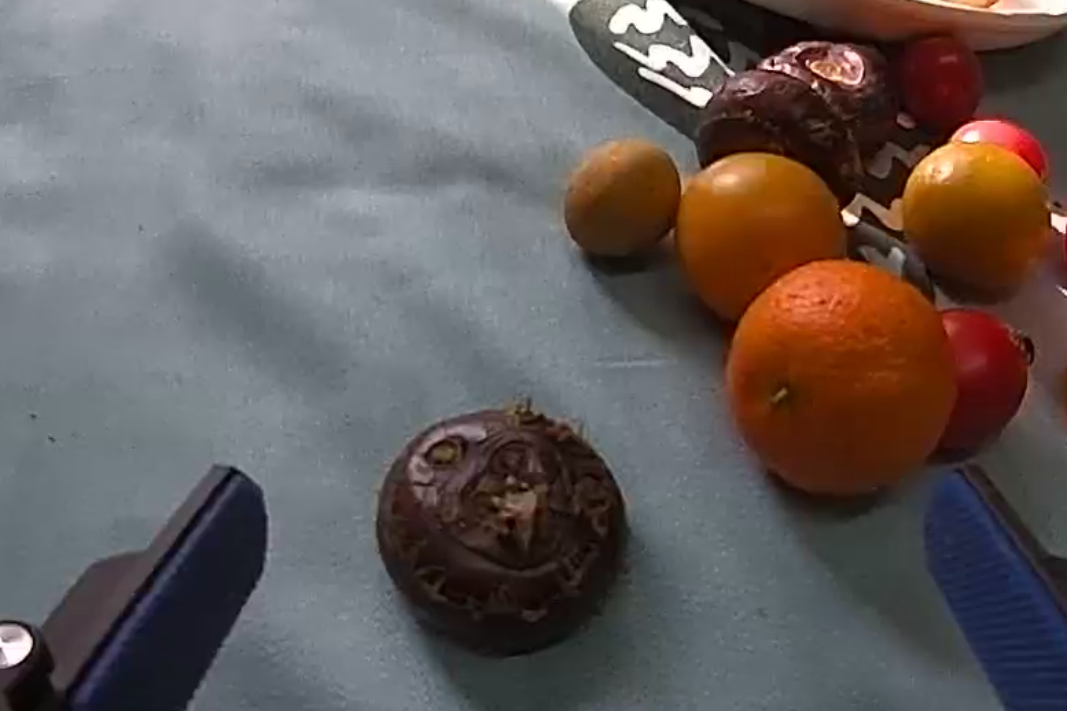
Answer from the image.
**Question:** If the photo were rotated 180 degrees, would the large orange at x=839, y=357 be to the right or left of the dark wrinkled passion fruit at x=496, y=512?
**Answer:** Left

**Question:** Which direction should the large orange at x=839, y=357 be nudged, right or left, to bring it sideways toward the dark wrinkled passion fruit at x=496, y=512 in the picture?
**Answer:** Left

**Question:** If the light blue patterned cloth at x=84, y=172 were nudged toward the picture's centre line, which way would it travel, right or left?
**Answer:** Right

